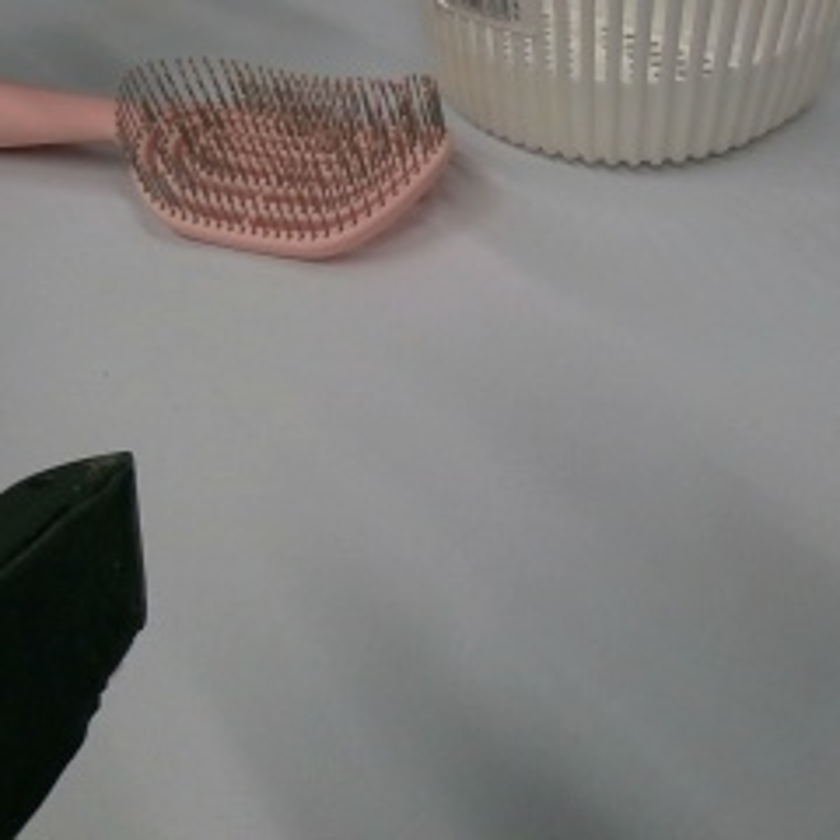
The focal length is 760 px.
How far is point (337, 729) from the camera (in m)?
0.15
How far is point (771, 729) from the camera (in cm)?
14.0
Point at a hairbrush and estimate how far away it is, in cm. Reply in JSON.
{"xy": [288, 159], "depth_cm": 25.9}
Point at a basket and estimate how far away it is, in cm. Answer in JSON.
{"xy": [600, 78], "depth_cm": 22.8}
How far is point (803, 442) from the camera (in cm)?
17.8
